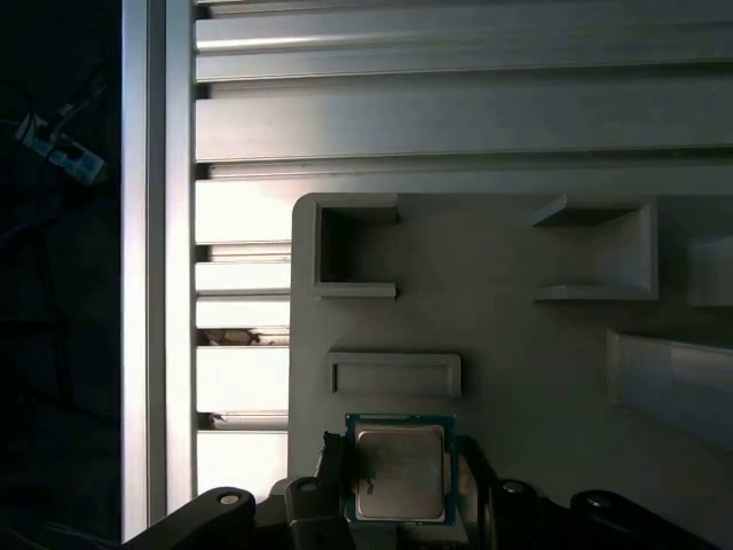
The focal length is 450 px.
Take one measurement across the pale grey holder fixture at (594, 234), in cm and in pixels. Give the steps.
True span ≈ 3.7 cm
Opposite edges: (594, 197), (594, 299)
Span in the image = 299 - 197 = 102 px
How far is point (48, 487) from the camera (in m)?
1.062
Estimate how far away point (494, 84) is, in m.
0.212
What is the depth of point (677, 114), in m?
0.206
